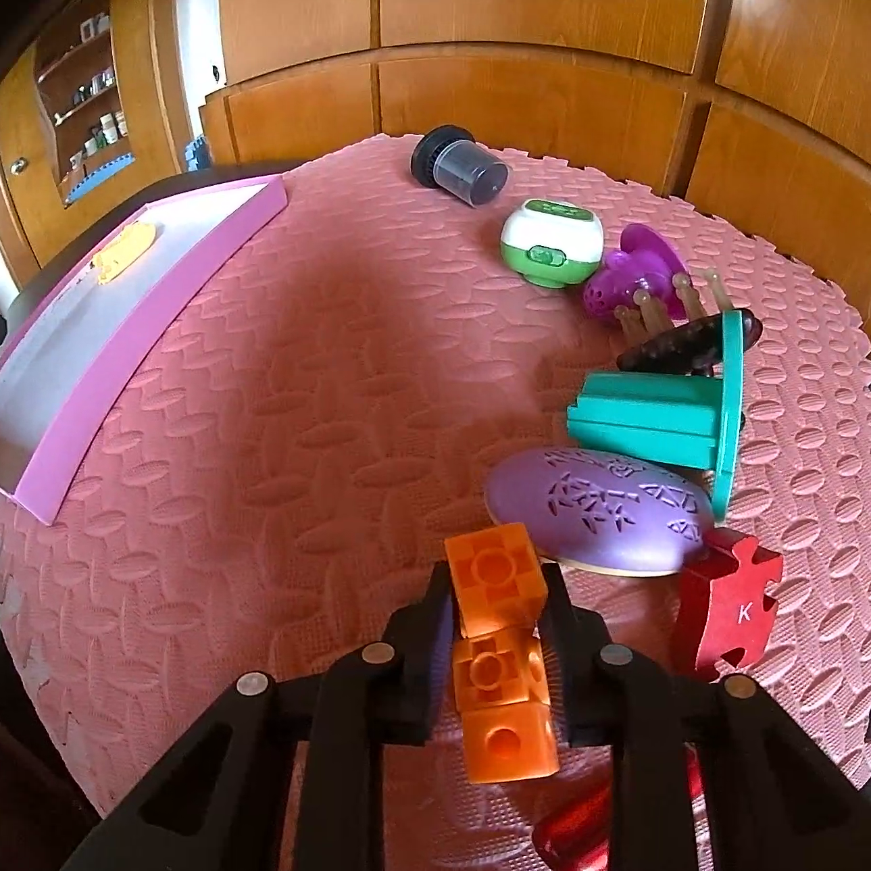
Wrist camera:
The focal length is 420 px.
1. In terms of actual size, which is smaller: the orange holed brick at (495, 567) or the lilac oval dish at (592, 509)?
orange holed brick
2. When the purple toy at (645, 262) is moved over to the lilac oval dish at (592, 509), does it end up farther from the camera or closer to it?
closer
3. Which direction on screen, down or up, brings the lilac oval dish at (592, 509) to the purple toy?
up
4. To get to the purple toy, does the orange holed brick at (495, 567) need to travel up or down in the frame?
up
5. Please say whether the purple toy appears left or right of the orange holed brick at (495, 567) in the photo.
right
